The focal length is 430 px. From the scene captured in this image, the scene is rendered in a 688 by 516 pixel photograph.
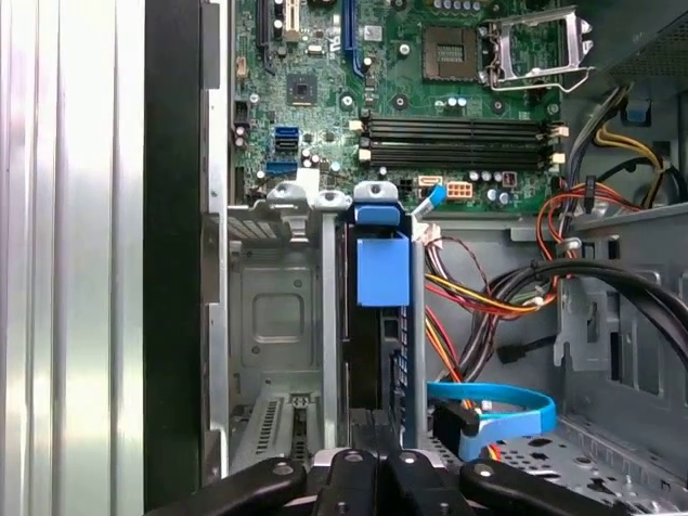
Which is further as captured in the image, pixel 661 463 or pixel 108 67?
pixel 108 67

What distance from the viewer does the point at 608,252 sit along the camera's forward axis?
286 millimetres

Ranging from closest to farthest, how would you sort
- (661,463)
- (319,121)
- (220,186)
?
(220,186)
(661,463)
(319,121)

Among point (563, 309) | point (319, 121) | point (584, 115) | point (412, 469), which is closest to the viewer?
point (412, 469)

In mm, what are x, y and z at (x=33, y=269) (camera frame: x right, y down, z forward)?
(-226, 8, 308)

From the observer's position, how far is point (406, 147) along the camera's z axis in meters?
0.307

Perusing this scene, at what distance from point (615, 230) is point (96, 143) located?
36.5 cm

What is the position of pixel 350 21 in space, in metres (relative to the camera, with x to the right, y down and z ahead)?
(0.005, -0.169, 0.306)

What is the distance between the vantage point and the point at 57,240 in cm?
31.0

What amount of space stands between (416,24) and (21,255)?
1.098 feet

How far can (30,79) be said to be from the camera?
0.313m

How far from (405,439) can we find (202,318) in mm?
97

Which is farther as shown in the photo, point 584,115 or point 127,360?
point 584,115

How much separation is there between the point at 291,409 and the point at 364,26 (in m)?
0.274

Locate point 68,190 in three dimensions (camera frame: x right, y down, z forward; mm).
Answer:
(-202, -50, 313)

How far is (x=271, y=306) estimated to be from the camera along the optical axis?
31.6 centimetres

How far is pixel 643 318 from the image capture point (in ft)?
1.001

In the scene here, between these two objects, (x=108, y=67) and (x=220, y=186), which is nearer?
(x=220, y=186)

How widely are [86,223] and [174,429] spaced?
23.2 cm

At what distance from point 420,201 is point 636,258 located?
0.139 meters

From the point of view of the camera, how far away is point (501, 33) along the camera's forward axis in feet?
1.034

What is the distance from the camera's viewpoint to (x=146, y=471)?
0.461 feet

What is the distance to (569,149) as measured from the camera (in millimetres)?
327
